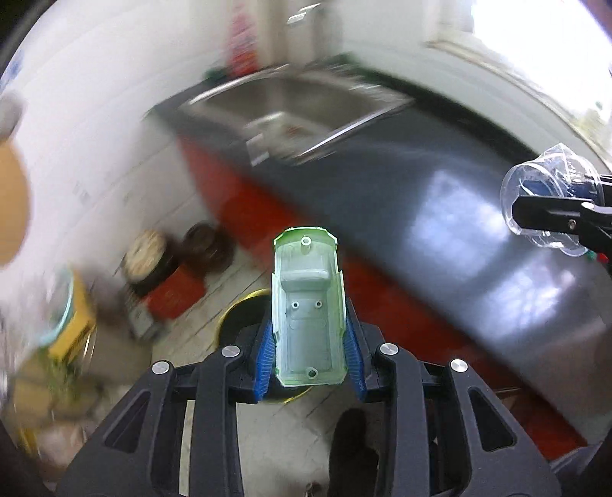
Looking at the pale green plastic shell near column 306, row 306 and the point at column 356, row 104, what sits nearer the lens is the pale green plastic shell near column 306, row 306.
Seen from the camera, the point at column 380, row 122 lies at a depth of 0.388 meters.
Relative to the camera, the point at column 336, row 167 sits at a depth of 0.309 meters.
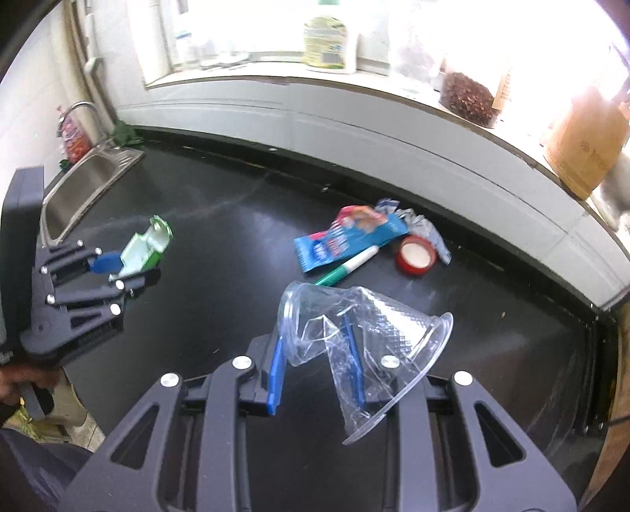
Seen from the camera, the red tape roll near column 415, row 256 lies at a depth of 0.297 meters.
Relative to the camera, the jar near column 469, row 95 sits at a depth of 0.183 meters.
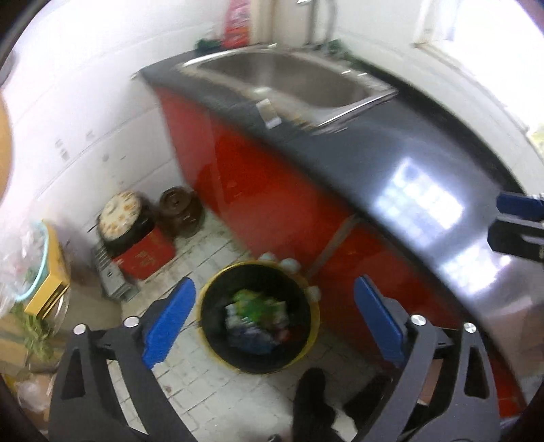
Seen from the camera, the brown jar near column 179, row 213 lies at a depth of 0.827 meters.
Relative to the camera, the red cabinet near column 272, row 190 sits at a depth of 0.396 meters.
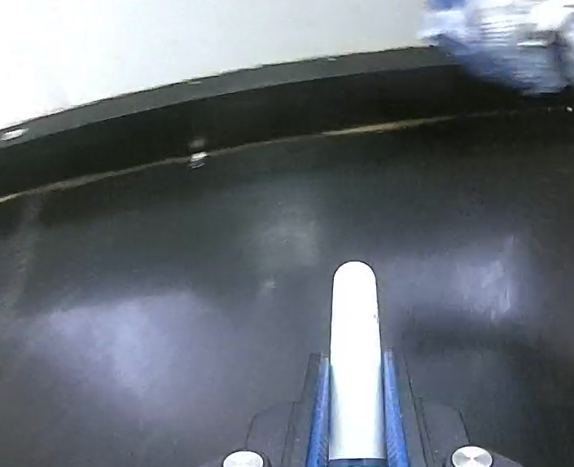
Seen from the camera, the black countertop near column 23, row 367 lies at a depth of 0.218 meters.
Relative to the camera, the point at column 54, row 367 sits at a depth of 0.216 meters.
